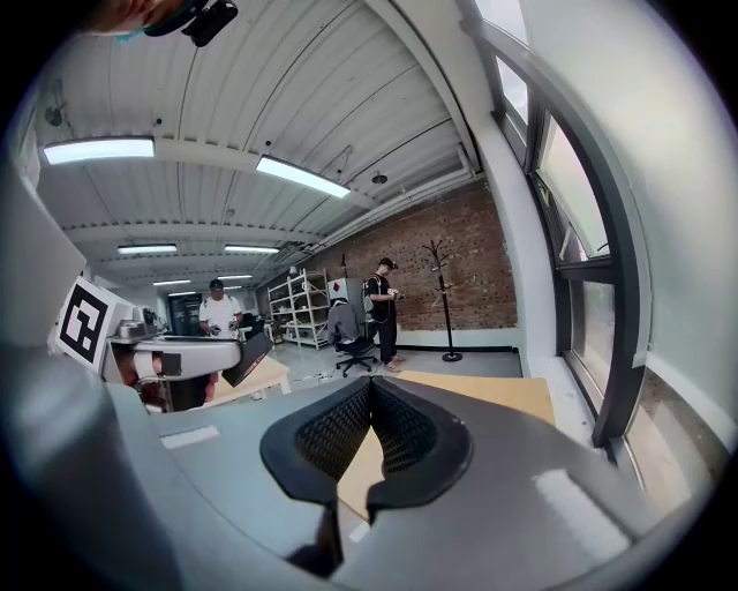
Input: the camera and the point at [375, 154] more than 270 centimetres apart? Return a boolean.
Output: False
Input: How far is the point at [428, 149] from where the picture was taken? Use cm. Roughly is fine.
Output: 191 centimetres
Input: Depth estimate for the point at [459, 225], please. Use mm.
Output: 2398 millimetres
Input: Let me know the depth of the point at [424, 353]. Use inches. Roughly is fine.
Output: 110 inches
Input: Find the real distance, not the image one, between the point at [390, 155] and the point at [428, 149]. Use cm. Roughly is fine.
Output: 53 centimetres
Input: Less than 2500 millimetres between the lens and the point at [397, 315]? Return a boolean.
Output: False
